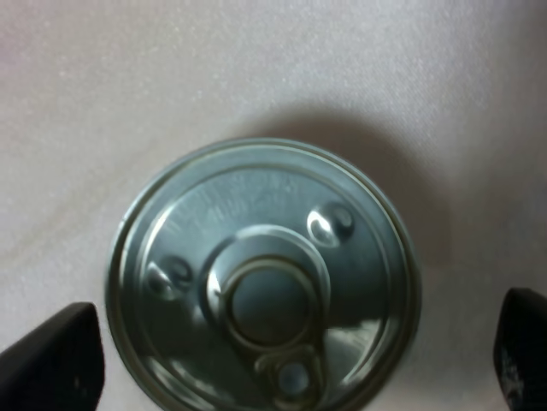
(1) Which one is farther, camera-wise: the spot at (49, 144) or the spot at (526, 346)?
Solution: the spot at (49, 144)
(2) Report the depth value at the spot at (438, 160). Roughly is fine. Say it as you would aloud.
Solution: fourteen centimetres
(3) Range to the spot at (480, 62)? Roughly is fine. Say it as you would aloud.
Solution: fourteen centimetres
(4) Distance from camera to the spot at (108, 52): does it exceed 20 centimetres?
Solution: no
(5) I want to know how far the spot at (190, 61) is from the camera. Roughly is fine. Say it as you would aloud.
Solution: fourteen centimetres
